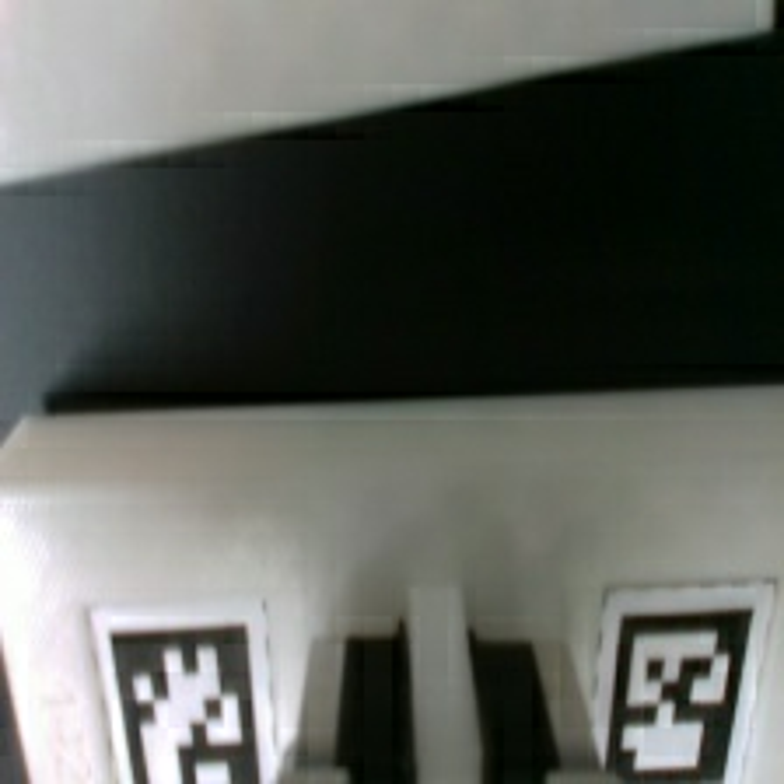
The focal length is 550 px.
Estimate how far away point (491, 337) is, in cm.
8.8
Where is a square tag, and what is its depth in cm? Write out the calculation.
Pixel: (187, 691)
Endpoints: (108, 701), (268, 691)
Span in the image = √((268 - 108)² + (701 - 691)²) = 160 px
True span ≈ 2.2 cm
Depth = focal length · true span / span in the image = 550 · 2.2 / 160 = 7.6 cm
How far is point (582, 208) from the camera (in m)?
0.083
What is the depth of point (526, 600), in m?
0.074
